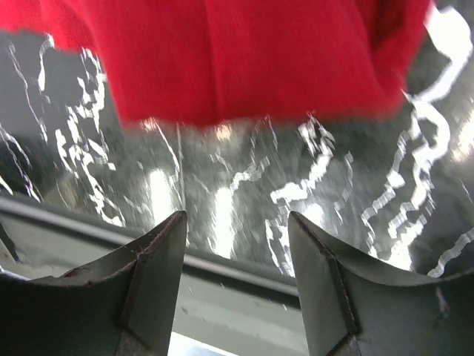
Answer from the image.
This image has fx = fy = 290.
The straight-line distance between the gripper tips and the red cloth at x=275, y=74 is 3 in.
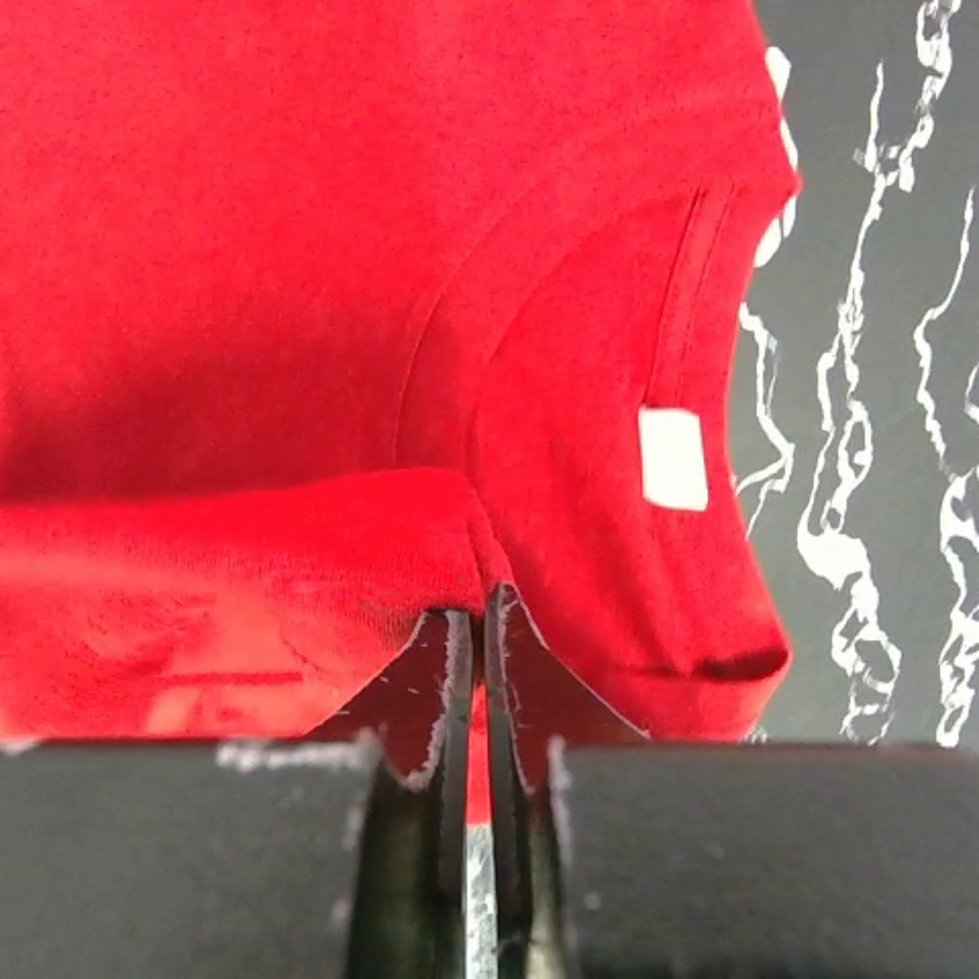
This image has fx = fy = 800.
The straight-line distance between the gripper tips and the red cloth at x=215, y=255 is 4 in.
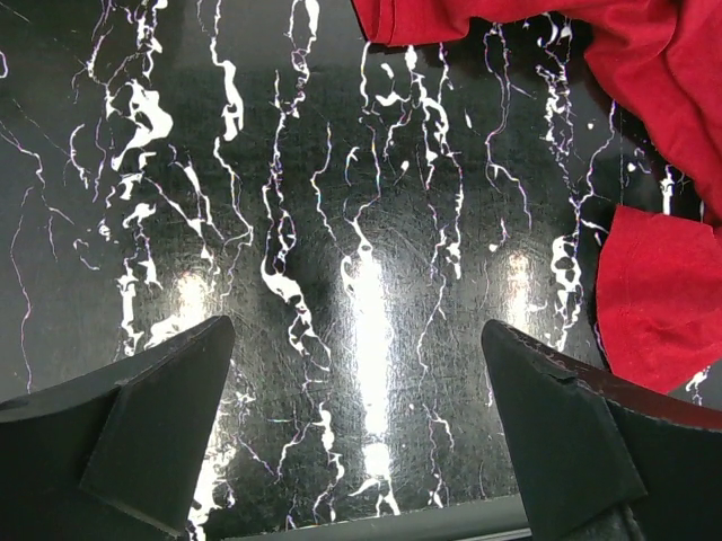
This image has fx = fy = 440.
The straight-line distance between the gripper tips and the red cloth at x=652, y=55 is 13 in.
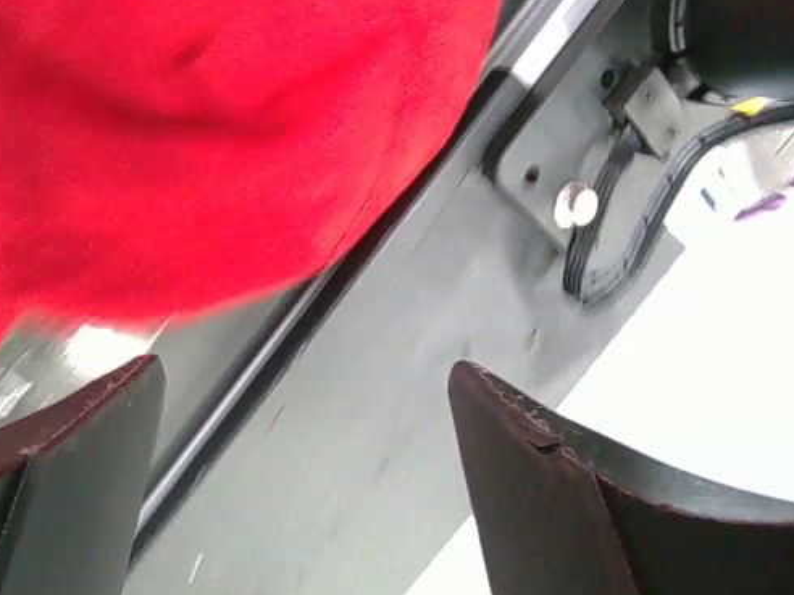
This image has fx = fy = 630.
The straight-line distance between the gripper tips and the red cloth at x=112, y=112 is 3 in.
